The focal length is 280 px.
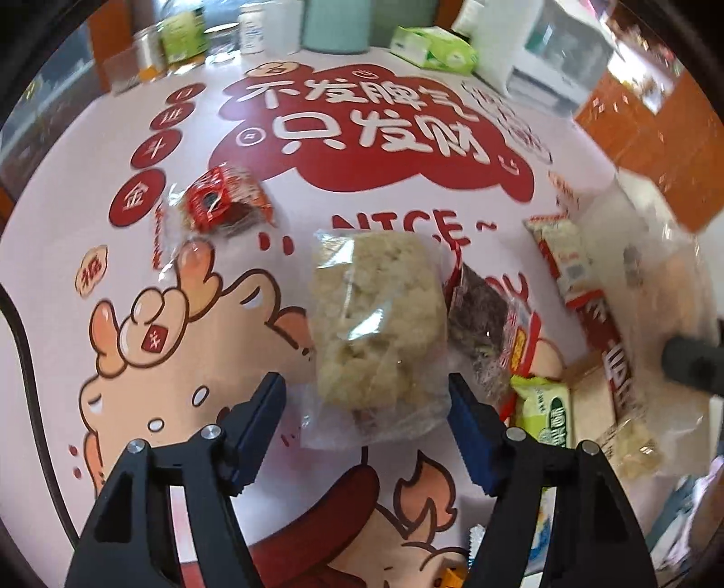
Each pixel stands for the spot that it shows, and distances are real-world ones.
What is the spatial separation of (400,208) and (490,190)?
0.098 metres

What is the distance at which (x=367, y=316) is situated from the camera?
0.106 metres

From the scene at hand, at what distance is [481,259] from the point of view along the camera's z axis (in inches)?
6.90

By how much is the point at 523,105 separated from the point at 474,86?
11.5cm

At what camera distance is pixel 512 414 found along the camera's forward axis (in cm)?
13.1

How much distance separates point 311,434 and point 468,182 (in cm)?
21.9

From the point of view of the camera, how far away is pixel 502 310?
141mm

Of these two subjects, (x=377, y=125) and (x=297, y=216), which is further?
(x=377, y=125)

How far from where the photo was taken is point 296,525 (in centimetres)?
9.9

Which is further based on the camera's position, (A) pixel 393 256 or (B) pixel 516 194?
(B) pixel 516 194

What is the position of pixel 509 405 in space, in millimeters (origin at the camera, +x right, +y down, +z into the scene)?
(84, 56, 133)

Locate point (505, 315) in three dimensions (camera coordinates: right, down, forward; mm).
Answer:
(82, 5, 142)

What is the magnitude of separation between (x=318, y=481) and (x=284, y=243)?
0.129 meters

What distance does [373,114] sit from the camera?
22.9 cm

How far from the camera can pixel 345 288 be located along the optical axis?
0.113 meters

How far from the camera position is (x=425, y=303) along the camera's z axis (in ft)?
0.351

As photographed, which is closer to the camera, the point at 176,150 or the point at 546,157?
the point at 176,150

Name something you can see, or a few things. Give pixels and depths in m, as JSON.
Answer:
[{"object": "green pack", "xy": [543, 412], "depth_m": 0.121}, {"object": "dark snack pack", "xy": [489, 329], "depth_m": 0.133}, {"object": "red-wrapped snack", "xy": [222, 203], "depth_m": 0.126}]
